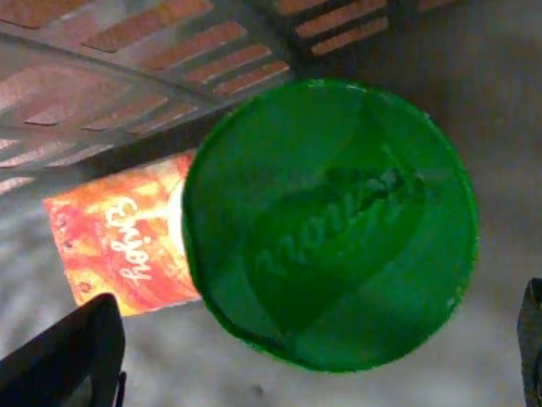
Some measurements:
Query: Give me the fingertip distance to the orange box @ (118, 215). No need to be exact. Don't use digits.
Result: Ten centimetres
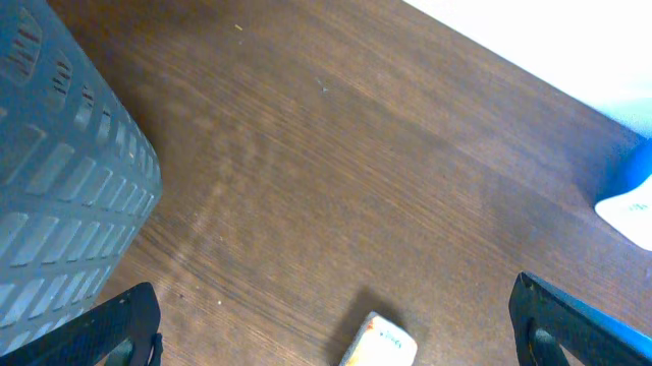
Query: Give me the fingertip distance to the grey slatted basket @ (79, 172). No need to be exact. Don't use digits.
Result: Sixteen centimetres
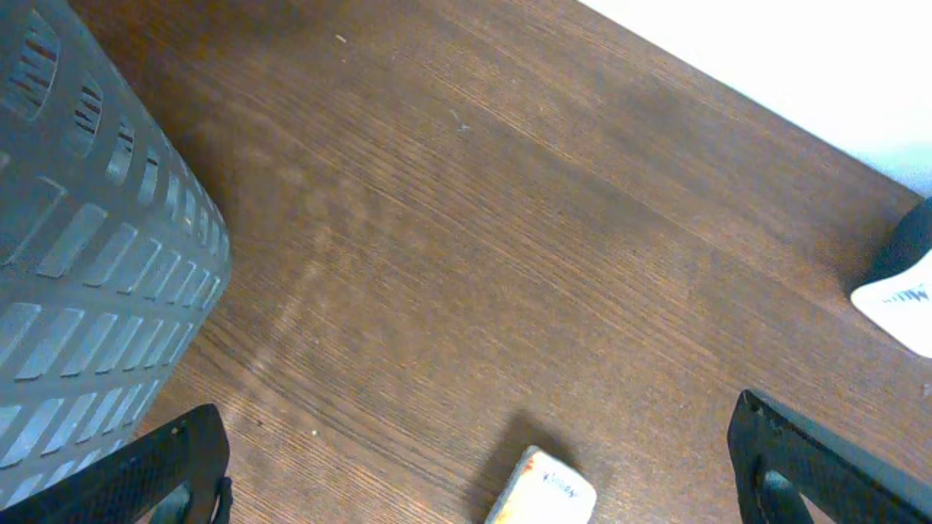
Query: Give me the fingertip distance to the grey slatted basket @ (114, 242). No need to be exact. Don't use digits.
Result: Sixteen centimetres
